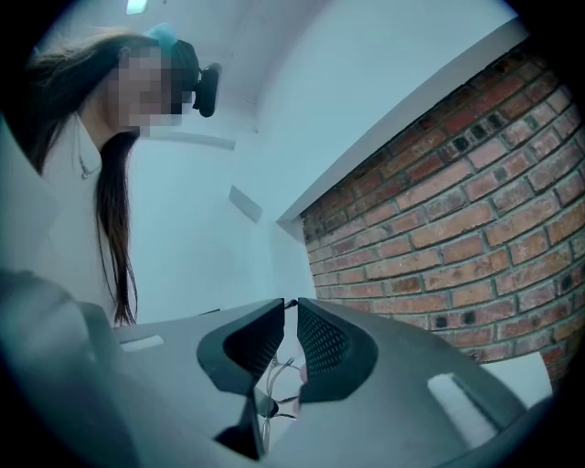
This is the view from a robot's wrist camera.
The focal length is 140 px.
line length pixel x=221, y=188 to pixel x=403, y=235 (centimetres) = 91.1
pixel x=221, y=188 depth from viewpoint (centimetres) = 76.5
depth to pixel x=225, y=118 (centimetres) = 95.7
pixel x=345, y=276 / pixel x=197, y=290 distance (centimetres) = 65.7
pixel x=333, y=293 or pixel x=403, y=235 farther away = pixel x=333, y=293
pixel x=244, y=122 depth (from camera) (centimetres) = 103.3
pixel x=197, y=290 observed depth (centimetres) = 53.8
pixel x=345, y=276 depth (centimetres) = 51.4
